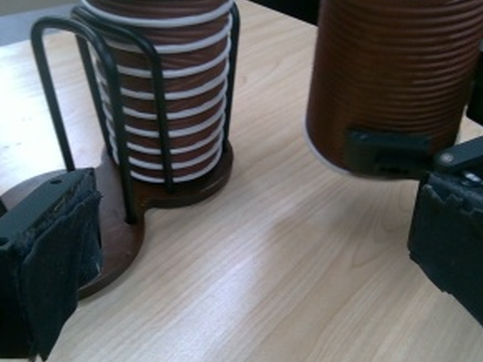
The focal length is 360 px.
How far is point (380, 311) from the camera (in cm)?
21.7
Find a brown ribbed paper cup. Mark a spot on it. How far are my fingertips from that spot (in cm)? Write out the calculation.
Where the fingertips would meet: at (249, 204), depth ≈ 11.4 cm
Brown ribbed paper cup: at (399, 39), depth ≈ 15.4 cm
Forward = object depth − fingertip depth = 15.4 − 11.4 = 4.0 cm
Right of the fingertips ≈ 6.8 cm
Down from the fingertips ≈ -6.8 cm
Straight-line distance = √(forward² + right² + down²) = √(4.0² + 6.8² + (-6.8)²) = 10.4 cm
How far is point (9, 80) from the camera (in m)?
0.390
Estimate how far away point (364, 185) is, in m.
0.299
